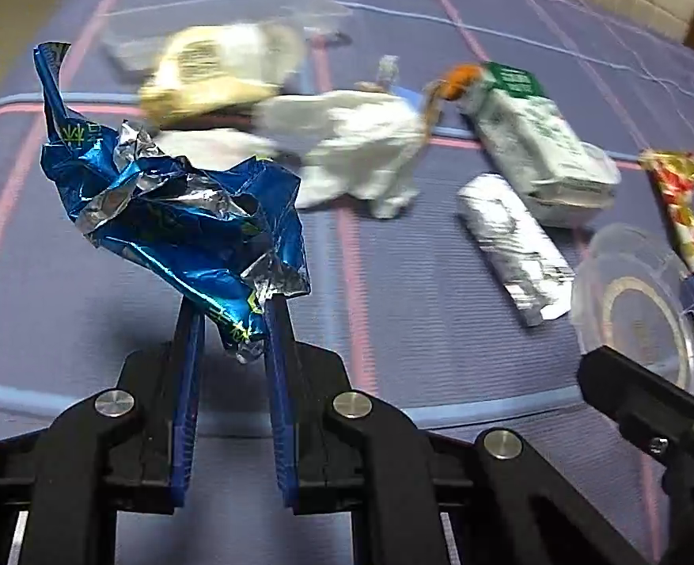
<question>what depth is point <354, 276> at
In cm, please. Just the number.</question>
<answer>21.3</answer>
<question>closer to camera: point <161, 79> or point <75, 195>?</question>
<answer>point <75, 195></answer>
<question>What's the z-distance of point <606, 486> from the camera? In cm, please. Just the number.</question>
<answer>18.9</answer>
